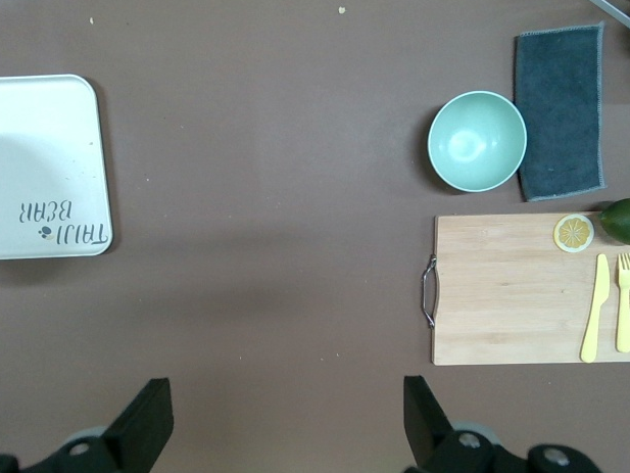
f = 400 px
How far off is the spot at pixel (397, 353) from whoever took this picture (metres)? Looks like 0.629 m.
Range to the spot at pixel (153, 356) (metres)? Close to 0.636 m.
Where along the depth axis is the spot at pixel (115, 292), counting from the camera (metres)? 0.622 m from the camera.
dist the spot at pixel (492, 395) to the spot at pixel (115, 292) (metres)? Looks like 0.628 m.
